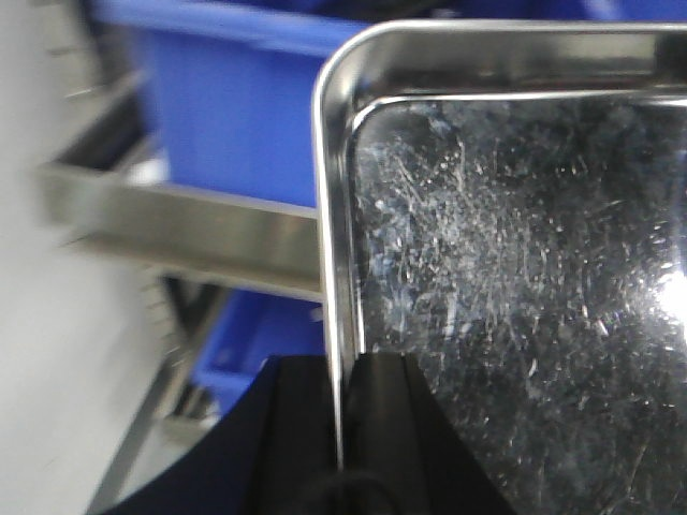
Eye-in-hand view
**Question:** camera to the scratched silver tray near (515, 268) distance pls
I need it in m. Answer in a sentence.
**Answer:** It's roughly 0.160m from the lens.

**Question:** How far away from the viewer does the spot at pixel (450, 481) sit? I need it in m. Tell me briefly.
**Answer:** About 0.071m from the camera.

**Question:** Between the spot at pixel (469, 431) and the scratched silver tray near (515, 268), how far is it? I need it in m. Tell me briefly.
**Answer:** About 0.050m, straight-line.

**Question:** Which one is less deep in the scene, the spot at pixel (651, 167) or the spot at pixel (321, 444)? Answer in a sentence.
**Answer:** The spot at pixel (321, 444) is closest.

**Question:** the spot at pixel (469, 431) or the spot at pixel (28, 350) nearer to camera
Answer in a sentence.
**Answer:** The spot at pixel (469, 431) is nearer.

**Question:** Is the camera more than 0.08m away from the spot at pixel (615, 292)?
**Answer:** Yep

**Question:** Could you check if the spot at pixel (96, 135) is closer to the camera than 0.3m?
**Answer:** Nope

